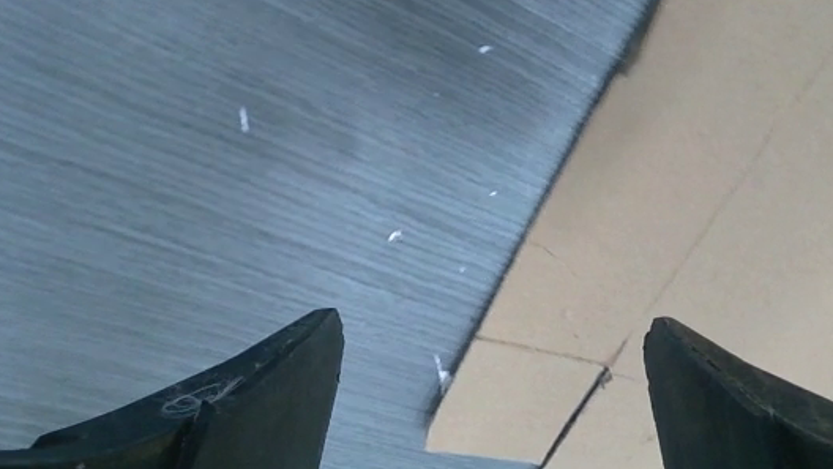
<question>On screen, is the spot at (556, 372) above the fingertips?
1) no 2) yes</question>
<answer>1</answer>
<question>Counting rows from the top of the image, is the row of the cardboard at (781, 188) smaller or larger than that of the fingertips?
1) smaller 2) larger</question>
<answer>1</answer>
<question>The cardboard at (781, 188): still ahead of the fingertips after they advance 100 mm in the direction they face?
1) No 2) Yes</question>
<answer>1</answer>
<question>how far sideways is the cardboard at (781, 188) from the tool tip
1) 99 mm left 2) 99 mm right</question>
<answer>2</answer>
